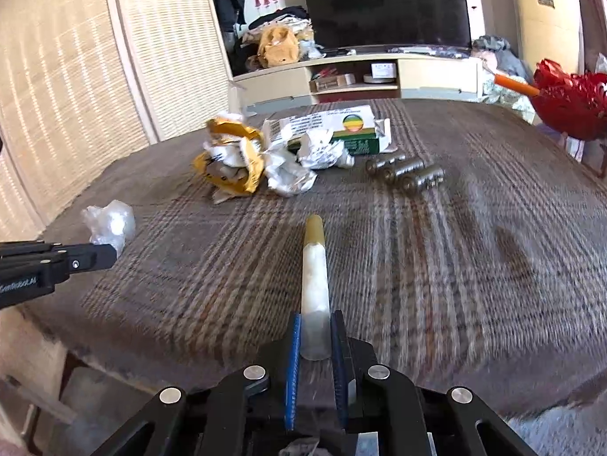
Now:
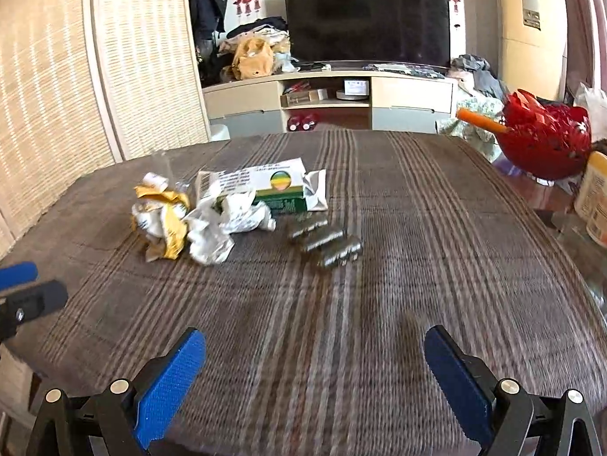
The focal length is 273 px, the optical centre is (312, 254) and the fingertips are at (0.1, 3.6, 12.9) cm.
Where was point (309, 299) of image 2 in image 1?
[406, 215]
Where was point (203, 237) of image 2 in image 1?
[282, 172]
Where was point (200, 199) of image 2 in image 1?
[271, 142]
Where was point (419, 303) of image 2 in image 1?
[505, 217]
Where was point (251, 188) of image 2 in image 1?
[327, 128]
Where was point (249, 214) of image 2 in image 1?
[329, 148]
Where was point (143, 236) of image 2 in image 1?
[216, 173]
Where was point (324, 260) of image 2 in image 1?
[415, 181]
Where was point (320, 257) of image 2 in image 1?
[410, 179]
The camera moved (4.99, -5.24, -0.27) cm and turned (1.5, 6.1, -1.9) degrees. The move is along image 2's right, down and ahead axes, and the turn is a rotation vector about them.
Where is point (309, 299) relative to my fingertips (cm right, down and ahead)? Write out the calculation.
Match in image 1: (406, 215)
Lens distortion: small
Without the rotation = (406, 215) rotated by (-1.5, -6.1, 1.9) degrees = (375, 226)
Shift in y = 226 - 299 = -73 px
Pixels from centre = 226 - 254 = -28 px
Depth = (focal length · move down - pixels from centre · move ahead) / shift = (273 · (-5.24) - (-28) · (-0.27)) / (-73) = (-1430.52 - 7.56) / (-73) = -1438.08 / (-73) = 19.7 cm
Right of the camera = (x - centre x) · depth / focal length = (309 - 312) · 19.7 / 273 = -0.2 cm
Down from the camera = (y - centre y) · depth / focal length = (299 - 254) · 19.7 / 273 = 3.2 cm
Offset = (right, down, depth) - fingertips = (-0.2, 3.2, 19.7) - (0.1, 3.6, 12.9) = (-0.3, -0.4, 6.8) cm
Between the fingers? no
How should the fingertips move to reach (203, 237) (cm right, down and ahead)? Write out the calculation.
Match in image 1: (282, 172)
Lens distortion: small
Without the rotation = (282, 172) rotated by (-1.5, -6.1, 1.9) degrees = (255, 177)
Shift in y = 177 - 237 = -60 px
Pixels from centre = 177 - 254 = -77 px
Depth = (focal length · move down - pixels from centre · move ahead) / shift = (273 · (-5.24) - (-77) · (-0.27)) / (-60) = (-1430.52 - 20.79) / (-60) = -1451.31 / (-60) = 24.2 cm
Right of the camera ≈ -10.2 cm
Down from the camera ≈ -1.6 cm
Offset = (right, down, depth) - fingertips = (-10.2, -1.6, 24.2) - (0.1, 3.6, 12.9) = (-10.3, -5.2, 11.3) cm
Between the fingers? no
